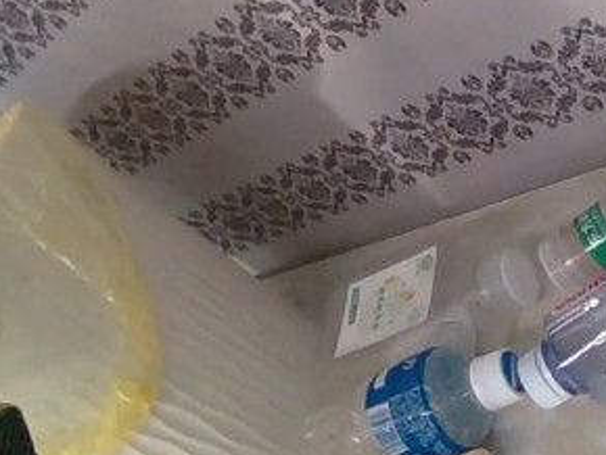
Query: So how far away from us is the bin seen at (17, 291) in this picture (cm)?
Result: 47.1 centimetres
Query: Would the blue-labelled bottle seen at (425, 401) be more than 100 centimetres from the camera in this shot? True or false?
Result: False
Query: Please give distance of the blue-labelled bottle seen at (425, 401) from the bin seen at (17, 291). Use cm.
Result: 22.8 centimetres
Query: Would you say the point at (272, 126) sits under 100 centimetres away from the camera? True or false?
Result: True
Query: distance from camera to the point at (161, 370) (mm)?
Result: 524 millimetres
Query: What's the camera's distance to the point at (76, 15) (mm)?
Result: 628 millimetres
